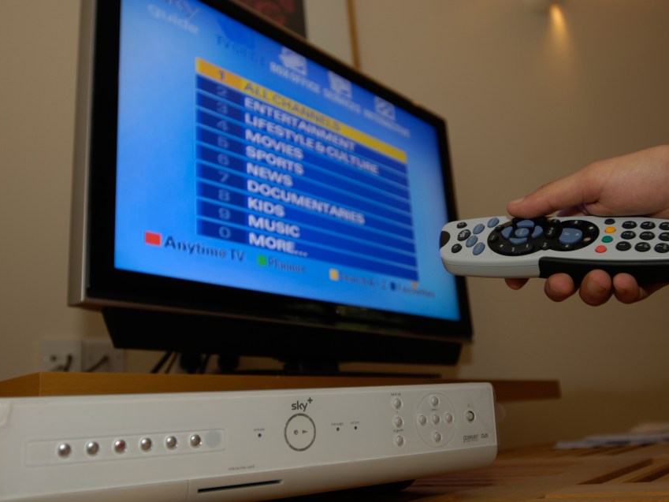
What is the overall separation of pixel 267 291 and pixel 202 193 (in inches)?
5.5

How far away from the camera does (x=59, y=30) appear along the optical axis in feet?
3.63

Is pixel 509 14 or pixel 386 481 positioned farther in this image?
pixel 509 14

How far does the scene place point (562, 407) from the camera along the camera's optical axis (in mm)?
1538

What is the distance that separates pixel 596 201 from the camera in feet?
2.41

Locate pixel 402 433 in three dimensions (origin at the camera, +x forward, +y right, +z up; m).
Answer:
(0.52, 0.05, -0.14)

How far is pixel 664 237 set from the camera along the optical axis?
0.62 m

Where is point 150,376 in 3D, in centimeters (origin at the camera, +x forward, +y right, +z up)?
(51, -14, -9)

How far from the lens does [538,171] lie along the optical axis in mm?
1650

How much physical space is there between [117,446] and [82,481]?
26mm

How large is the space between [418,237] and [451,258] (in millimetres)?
468

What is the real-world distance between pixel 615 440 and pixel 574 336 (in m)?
0.50

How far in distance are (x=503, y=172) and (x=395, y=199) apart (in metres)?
0.60

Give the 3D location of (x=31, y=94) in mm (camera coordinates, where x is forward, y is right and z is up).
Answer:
(1051, -460, 238)

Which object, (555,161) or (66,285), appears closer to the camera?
(66,285)

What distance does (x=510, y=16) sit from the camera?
5.77ft

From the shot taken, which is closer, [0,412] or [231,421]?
[0,412]

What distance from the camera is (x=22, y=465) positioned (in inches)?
14.4

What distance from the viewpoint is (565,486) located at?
548mm

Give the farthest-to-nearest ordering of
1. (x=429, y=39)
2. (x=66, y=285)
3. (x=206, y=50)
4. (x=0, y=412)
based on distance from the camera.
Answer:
(x=429, y=39) → (x=66, y=285) → (x=206, y=50) → (x=0, y=412)

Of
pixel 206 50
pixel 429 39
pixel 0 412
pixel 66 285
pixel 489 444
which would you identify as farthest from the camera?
pixel 429 39

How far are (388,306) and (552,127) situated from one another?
92 cm

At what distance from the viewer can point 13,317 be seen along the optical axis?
971mm
